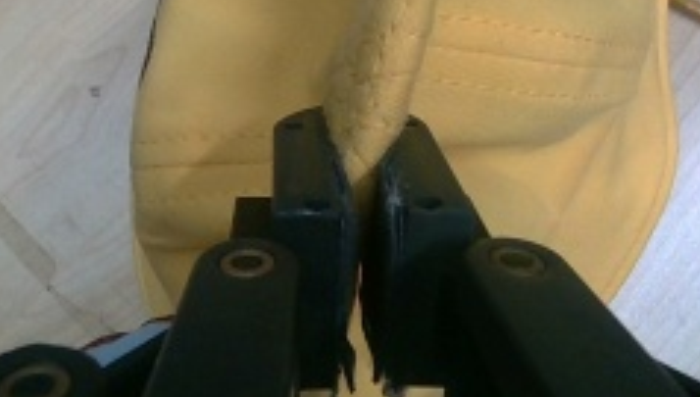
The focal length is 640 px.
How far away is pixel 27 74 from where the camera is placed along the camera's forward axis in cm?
24.7

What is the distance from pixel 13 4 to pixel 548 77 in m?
0.224

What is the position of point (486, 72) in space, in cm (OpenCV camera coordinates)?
(2.6, -2.4, 12.2)

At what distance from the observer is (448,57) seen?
119mm

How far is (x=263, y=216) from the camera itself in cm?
9.1

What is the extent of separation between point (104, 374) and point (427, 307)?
1.61 inches

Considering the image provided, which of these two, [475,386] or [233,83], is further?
[233,83]

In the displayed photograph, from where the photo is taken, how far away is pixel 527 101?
5.04 inches

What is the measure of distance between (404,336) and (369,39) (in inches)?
1.64

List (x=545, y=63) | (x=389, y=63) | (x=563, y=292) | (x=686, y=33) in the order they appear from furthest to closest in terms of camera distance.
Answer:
(x=686, y=33) > (x=545, y=63) > (x=389, y=63) > (x=563, y=292)

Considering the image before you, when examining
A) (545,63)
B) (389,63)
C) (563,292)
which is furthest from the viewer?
(545,63)

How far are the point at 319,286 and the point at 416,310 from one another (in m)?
0.013

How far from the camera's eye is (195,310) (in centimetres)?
6.6

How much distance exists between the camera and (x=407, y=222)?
8.1 centimetres

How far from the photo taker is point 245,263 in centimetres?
7.6

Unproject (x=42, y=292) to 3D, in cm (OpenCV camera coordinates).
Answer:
(-12.1, 3.7, 24.4)

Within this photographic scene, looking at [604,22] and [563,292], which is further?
[604,22]

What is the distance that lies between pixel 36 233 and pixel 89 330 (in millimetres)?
44

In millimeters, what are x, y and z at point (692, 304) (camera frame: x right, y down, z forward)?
(118, 36, 239)

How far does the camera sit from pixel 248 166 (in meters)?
0.139

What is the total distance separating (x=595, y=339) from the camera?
0.212 ft

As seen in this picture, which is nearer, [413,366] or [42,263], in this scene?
[413,366]
